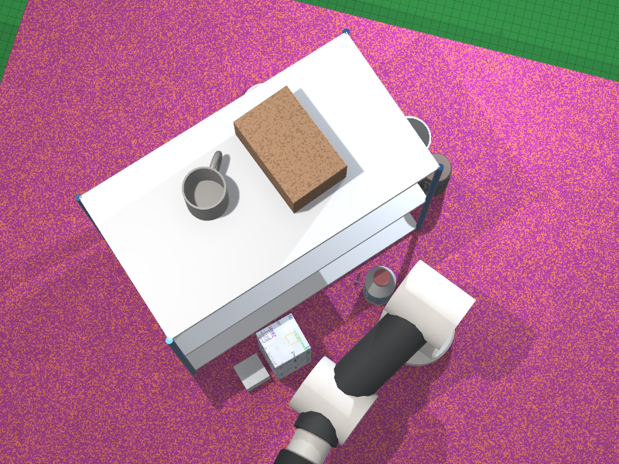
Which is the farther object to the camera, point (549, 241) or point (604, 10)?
point (604, 10)

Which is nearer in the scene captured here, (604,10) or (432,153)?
(432,153)

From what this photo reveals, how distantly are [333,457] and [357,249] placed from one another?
390mm

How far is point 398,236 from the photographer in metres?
2.548

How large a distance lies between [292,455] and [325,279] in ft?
1.289

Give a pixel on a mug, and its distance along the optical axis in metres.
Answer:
[206, 190], 2.118 metres

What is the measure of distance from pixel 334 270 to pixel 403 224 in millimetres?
158

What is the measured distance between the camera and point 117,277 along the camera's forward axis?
2.543 metres

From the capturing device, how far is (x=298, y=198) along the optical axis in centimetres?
204.8

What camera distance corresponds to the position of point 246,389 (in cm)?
247.2

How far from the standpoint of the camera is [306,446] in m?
2.278

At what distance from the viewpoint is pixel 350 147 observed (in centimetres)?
213.8

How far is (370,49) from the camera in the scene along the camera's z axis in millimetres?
2639

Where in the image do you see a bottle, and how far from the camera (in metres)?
(379, 285), 2.404 metres

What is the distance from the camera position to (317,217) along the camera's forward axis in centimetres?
211.3

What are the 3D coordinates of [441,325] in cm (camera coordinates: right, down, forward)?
(21.8, 15.5, 222.4)

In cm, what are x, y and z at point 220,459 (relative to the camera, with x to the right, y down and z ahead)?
(-16.2, 41.8, 247.0)

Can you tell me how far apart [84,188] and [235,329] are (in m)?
0.401

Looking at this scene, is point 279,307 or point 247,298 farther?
point 279,307
